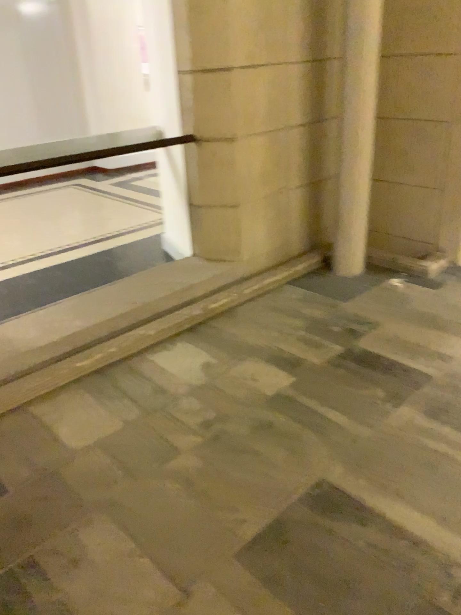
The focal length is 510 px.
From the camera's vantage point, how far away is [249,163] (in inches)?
127

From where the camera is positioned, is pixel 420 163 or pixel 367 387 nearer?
pixel 367 387

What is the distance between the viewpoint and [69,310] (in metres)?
2.93

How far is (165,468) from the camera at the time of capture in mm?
1912

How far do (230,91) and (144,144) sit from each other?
2.06 ft

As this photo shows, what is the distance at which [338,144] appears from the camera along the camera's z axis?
3.60 meters

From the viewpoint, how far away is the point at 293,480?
183 cm

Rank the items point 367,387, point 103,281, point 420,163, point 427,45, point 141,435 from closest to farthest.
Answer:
point 141,435, point 367,387, point 427,45, point 420,163, point 103,281

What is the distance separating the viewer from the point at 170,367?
8.41 ft

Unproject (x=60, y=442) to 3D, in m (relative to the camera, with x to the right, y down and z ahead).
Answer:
(-0.69, 0.58, 2.08)

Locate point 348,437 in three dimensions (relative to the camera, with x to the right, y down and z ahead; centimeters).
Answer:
(47, 54, 202)

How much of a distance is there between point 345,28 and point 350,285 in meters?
1.67

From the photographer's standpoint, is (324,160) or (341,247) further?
(324,160)

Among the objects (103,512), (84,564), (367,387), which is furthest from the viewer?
(367,387)

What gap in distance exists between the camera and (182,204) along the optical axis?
381 cm

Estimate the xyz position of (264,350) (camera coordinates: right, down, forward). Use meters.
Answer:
(0.18, 0.26, 2.66)

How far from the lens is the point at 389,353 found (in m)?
2.56

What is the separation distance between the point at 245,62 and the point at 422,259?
1.79 meters

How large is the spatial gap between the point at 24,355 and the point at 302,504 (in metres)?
1.57

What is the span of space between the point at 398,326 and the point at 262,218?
1.18 meters

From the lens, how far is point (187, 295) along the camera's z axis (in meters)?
3.15

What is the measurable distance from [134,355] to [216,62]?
174 cm
